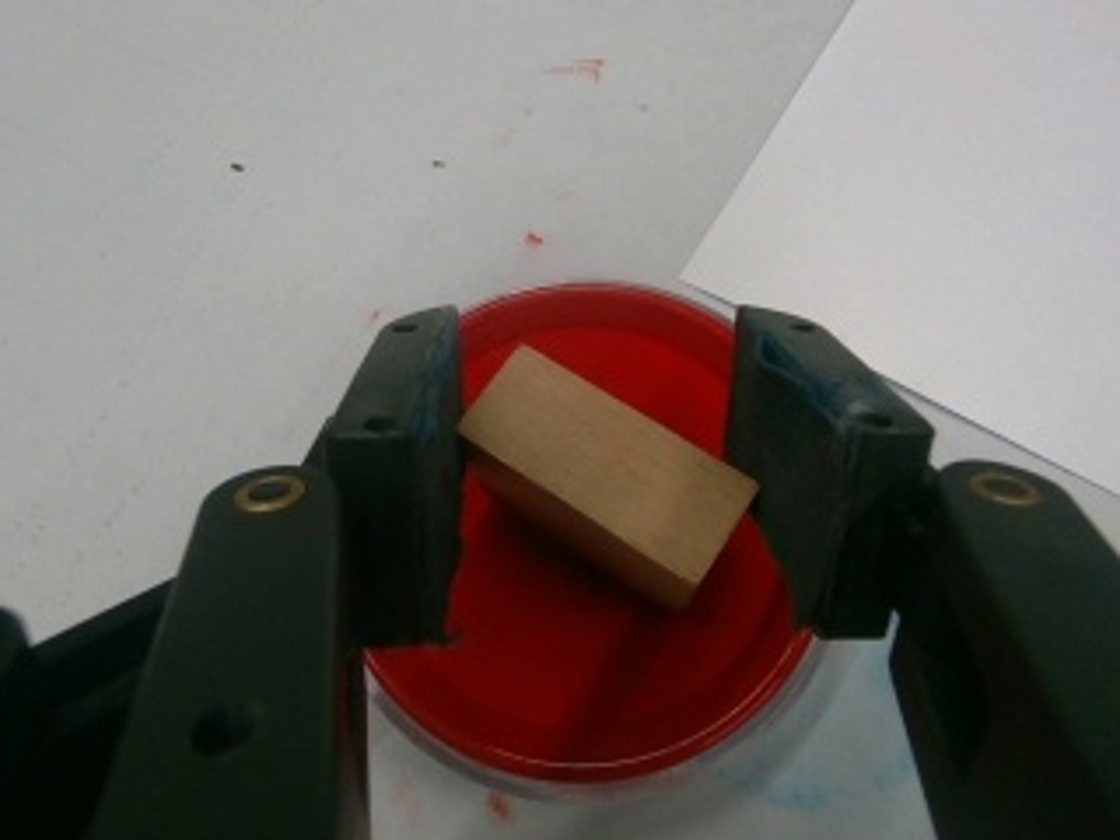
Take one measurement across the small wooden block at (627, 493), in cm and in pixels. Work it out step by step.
True size ≈ 3.3 cm
Edge pixels: (477, 401), (719, 550)
Size in pixels = √((719 − 477)² + (550 − 401)²) = 284 px
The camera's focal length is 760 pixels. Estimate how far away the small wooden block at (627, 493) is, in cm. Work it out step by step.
Depth = focal length × true size ÷ size in pixels = 760 × 3.3 ÷ 284 = 8.8 cm
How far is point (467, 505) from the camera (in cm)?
11.6
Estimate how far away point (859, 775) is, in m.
0.11
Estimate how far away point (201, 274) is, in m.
0.15
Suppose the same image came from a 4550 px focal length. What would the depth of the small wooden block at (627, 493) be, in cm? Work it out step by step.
Depth = focal length × true size ÷ size in pixels = 4550 × 3.3 ÷ 284 = 52.9 cm
